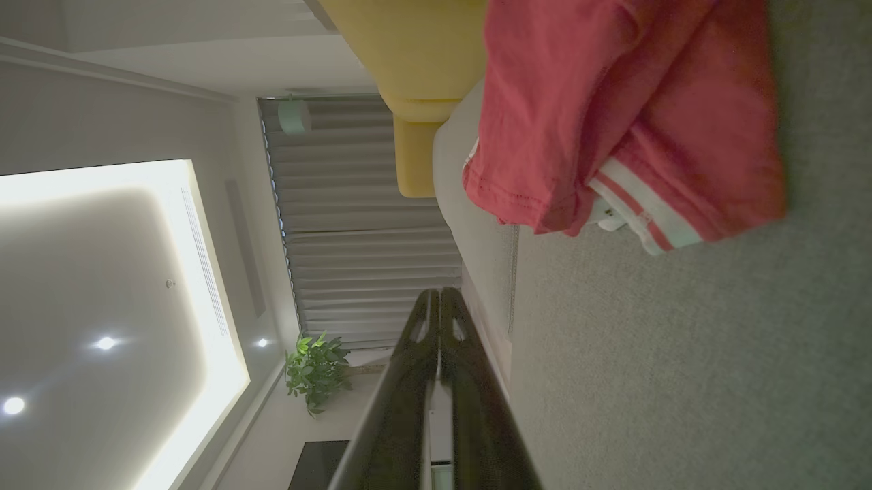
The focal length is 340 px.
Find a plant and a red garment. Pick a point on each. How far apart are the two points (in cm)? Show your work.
Plant: pixel (316, 365), depth ≈ 351.5 cm
Red garment: pixel (628, 106), depth ≈ 12.9 cm
Difference in the image plane ≈ 169.0 cm
Depth difference = 351.5 − 12.9 = 338.6 cm
Total distance = √(difference in the image plane² + depth difference²) = √(169.0² + 338.6²) = 378.4 cm
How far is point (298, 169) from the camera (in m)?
3.533
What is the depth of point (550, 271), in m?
0.285
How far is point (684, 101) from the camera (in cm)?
11.9
